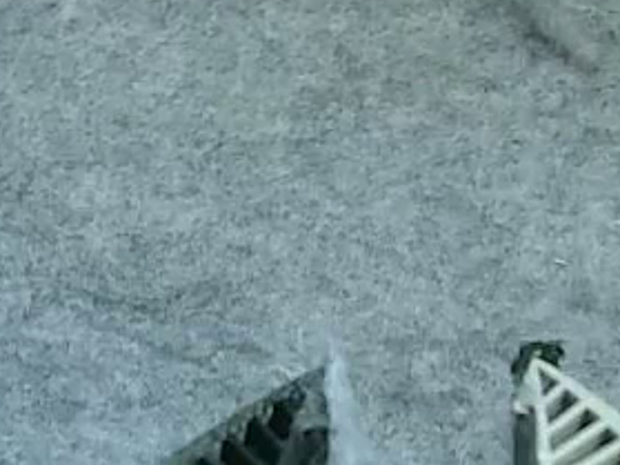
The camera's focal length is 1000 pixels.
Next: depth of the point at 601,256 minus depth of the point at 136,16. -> -4.8 centimeters.
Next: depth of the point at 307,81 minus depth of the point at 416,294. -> 3.4 centimeters.
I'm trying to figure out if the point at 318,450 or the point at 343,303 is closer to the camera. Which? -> The point at 318,450.
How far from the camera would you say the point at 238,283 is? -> 22.7 centimeters.
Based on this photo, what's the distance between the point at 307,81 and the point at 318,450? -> 14.5 centimeters.
